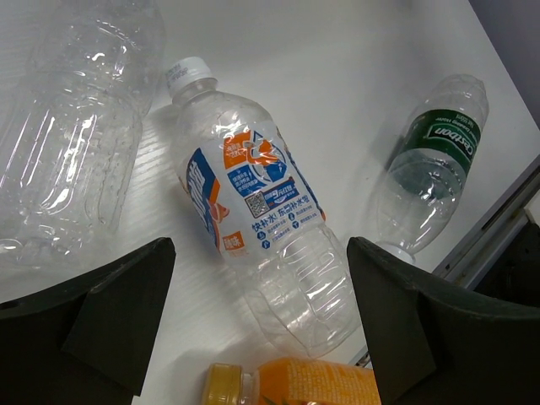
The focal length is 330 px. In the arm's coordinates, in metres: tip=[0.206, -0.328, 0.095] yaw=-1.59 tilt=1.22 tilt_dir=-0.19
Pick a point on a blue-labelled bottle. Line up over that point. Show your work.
Blue-labelled bottle: pixel (254, 219)
Going straight down, the gripper lands at: (225, 257)
Gap right in the image ≈ 0.008 m
Gap up in the image ≈ 0.017 m
Image right, in the arm's axes = (cos(yaw), sin(yaw)) = (cos(-1.59), sin(-1.59)) = (-0.019, -1.000)
Image up, in the arm's axes = (-sin(yaw), cos(yaw)) = (1.000, -0.019)
Move = gap right × image right + gap up × image up = 0.008 × (-0.019, -1.000) + 0.017 × (1.000, -0.019) = (0.017, -0.008) m
Goal = tip + move = (0.206, -0.328) + (0.017, -0.008) = (0.223, -0.336) m
Distance to move = √(0.017² + (-0.008)²) = 0.019 m
Lined up already (within 0.02 m)? 0.019 < 0.02, so yes
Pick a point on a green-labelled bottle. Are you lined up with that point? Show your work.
Green-labelled bottle: pixel (430, 169)
Going straight down, the gripper lands at: (225, 257)
Gap right in the image ≈ 0.165 m
Gap up in the image ≈ 0.079 m
Image right, in the arm's axes = (cos(yaw), sin(yaw)) = (cos(-1.59), sin(-1.59)) = (-0.019, -1.000)
Image up, in the arm's axes = (-sin(yaw), cos(yaw)) = (1.000, -0.019)
Move = gap right × image right + gap up × image up = 0.165 × (-0.019, -1.000) + 0.079 × (1.000, -0.019) = (0.076, -0.167) m
Goal = tip + move = (0.206, -0.328) + (0.076, -0.167) = (0.282, -0.495) m
Distance to move = √(0.076² + (-0.167)²) = 0.183 m
Lined up (within 0.02 m)? 0.183 ≥ 0.02, so no
